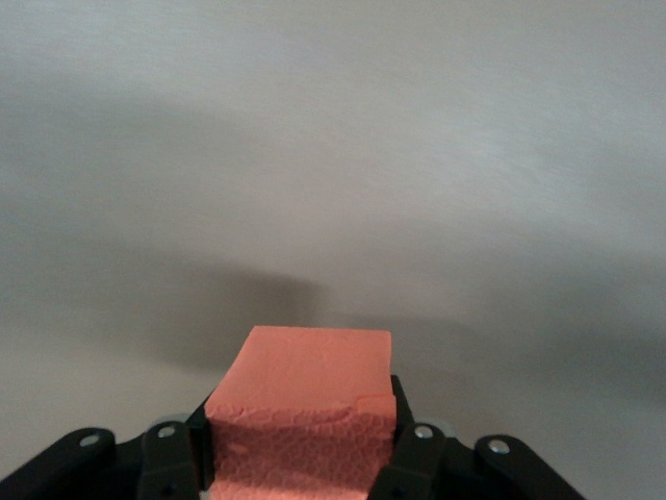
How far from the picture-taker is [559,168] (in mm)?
225

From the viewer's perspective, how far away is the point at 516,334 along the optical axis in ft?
0.83

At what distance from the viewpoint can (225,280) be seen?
0.775 feet

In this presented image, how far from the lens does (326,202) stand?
226 mm

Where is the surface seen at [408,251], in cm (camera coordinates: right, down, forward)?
(4.2, -0.2, 23.5)

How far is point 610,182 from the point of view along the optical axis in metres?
0.23

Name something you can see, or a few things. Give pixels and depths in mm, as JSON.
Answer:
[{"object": "pink block", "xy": [304, 411], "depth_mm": 119}]

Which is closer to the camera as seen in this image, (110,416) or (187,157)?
(187,157)

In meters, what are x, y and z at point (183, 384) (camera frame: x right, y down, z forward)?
(-0.097, 0.082, 0.254)

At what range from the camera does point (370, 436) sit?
119 millimetres

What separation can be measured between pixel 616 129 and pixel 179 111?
23.7 cm

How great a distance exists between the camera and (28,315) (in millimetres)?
238

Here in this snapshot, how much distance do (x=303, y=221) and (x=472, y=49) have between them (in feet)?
0.41

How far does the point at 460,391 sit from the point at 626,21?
0.743 ft

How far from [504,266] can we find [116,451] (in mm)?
212

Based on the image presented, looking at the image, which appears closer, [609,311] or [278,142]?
[278,142]

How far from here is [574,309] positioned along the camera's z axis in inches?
9.82

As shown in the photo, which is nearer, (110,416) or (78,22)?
(78,22)
